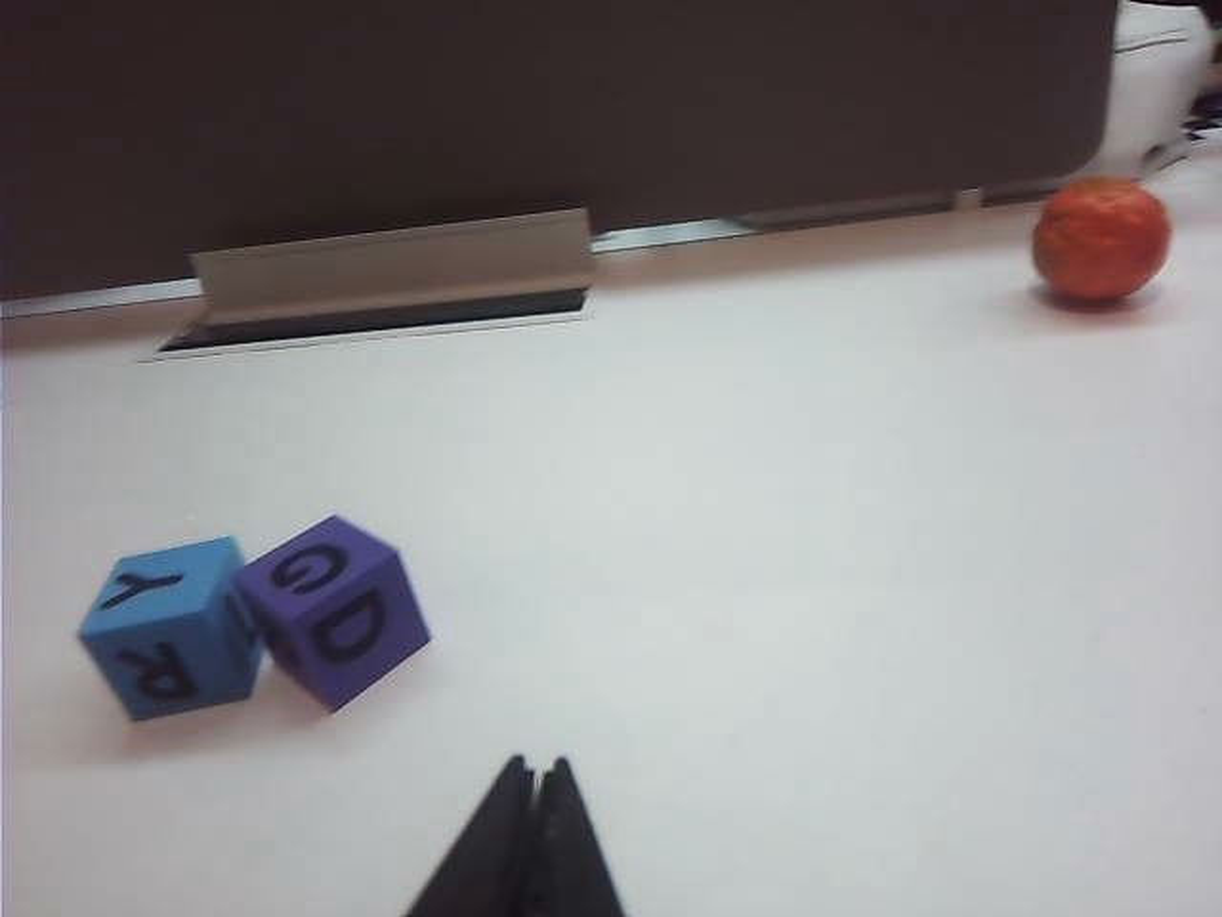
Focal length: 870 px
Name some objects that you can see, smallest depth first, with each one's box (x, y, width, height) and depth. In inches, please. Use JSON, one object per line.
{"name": "purple letter cube", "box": [235, 516, 195, 195], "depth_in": 13.4}
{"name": "blue letter cube", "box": [78, 537, 185, 183], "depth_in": 13.6}

